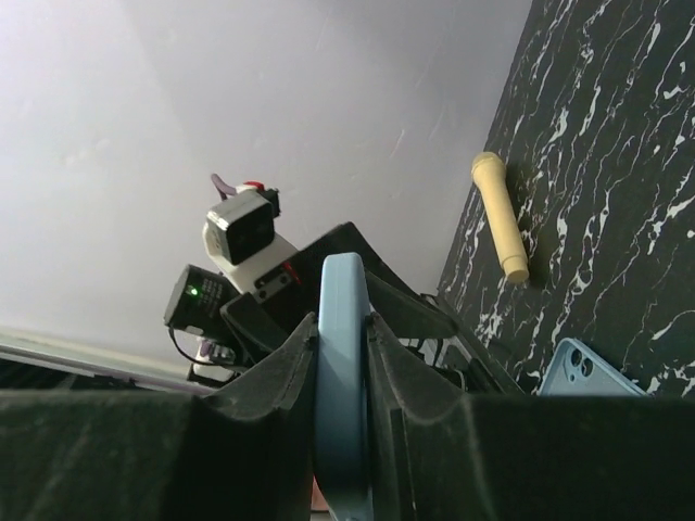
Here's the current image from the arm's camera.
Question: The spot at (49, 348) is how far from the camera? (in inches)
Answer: 32.8

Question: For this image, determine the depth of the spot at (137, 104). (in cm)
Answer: 75.4

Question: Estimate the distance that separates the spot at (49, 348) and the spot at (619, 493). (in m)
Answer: 1.021

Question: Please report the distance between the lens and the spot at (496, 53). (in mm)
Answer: 751

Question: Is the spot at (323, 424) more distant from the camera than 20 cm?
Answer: No.

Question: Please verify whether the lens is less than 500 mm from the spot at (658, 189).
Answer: Yes.

